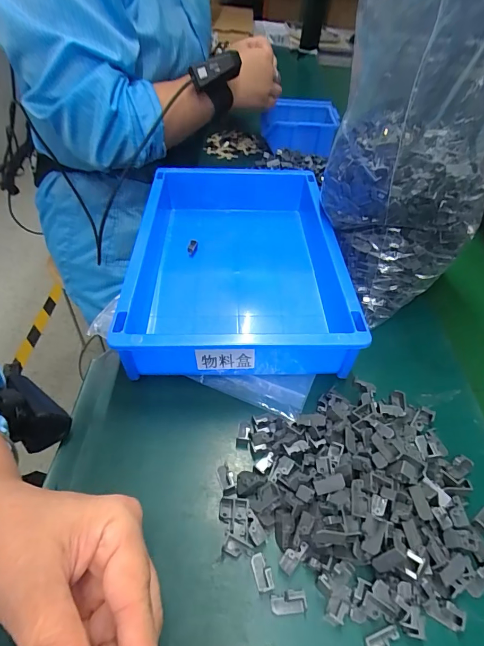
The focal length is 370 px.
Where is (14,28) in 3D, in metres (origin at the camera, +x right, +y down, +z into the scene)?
(-0.262, -0.338, 0.426)

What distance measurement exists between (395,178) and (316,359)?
0.586 feet

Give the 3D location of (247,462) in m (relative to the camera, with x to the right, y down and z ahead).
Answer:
(0.004, 0.111, 0.293)

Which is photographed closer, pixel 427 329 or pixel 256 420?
pixel 256 420

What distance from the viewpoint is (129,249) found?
2.289ft

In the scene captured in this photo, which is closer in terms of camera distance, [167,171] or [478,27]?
[478,27]

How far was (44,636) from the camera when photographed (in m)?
0.14

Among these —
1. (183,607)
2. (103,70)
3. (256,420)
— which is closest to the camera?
(183,607)

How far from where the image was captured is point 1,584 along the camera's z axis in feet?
0.47

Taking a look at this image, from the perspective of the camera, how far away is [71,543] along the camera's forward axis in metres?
0.16

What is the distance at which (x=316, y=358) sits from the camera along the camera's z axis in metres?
0.34

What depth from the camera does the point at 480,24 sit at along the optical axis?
9.48 inches

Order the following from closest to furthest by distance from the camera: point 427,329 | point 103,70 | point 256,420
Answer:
point 256,420, point 427,329, point 103,70

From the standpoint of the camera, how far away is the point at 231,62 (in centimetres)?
50.0

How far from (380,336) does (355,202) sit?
13.8 centimetres

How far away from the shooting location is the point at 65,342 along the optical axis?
1.32m

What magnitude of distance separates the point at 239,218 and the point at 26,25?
1.082ft

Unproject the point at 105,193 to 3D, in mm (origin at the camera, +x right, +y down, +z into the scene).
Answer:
(-240, -227, 652)

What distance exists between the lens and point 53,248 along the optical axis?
741mm

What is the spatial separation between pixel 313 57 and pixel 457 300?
1092mm

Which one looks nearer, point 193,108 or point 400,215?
point 400,215

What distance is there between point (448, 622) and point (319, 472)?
11.2 cm

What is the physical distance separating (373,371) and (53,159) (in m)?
0.65
